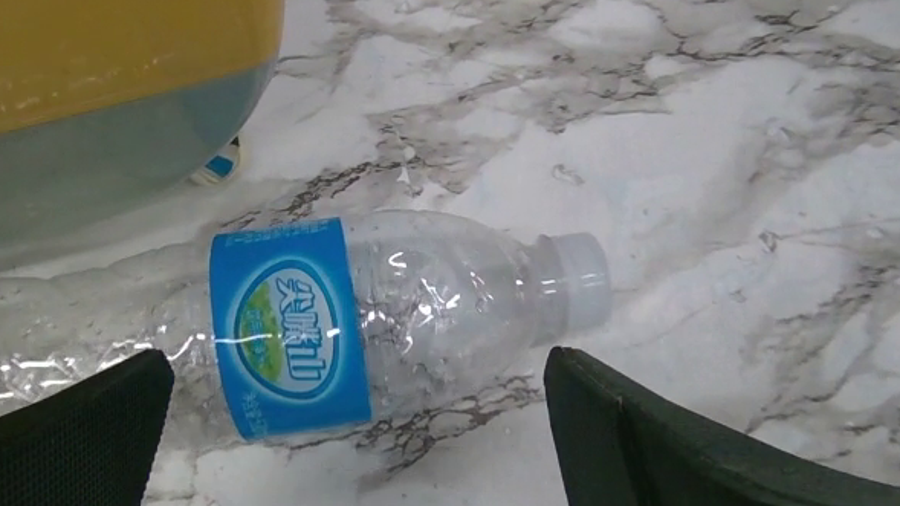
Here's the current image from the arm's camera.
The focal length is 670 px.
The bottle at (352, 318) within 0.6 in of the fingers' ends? No.
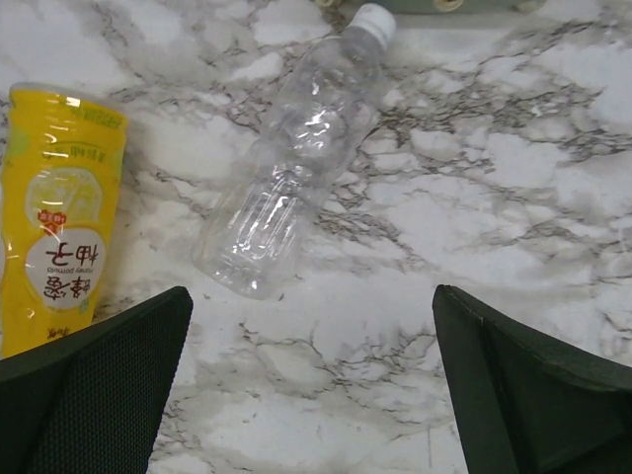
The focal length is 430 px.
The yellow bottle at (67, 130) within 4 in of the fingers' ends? No.
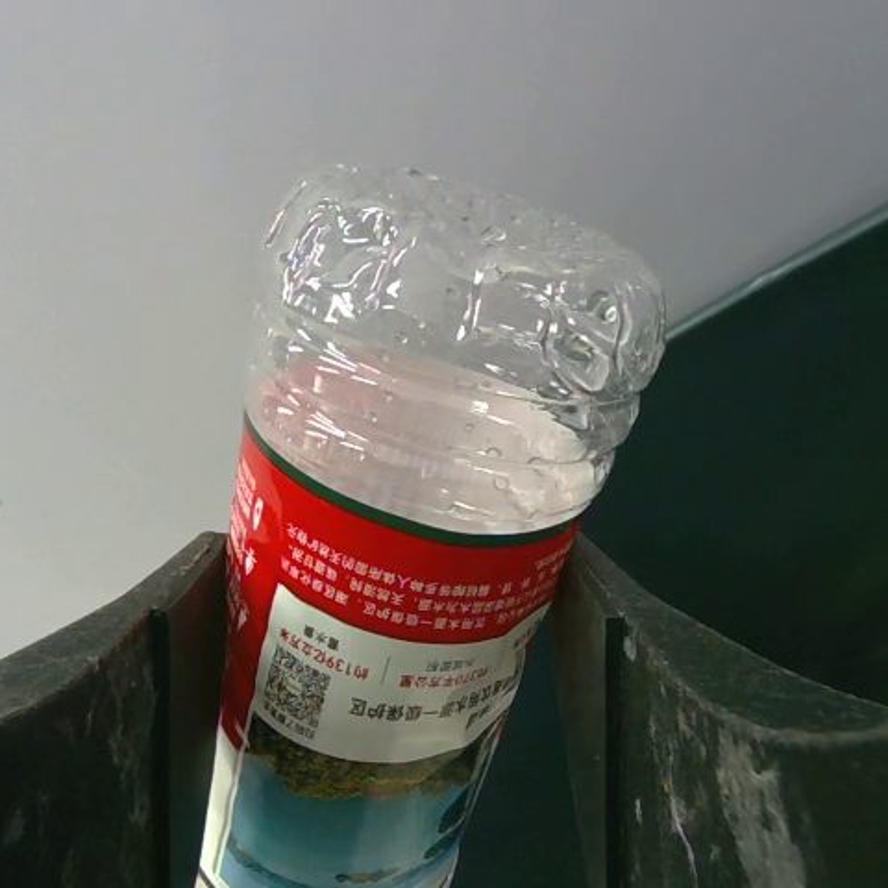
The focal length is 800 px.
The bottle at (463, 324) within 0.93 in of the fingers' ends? No.
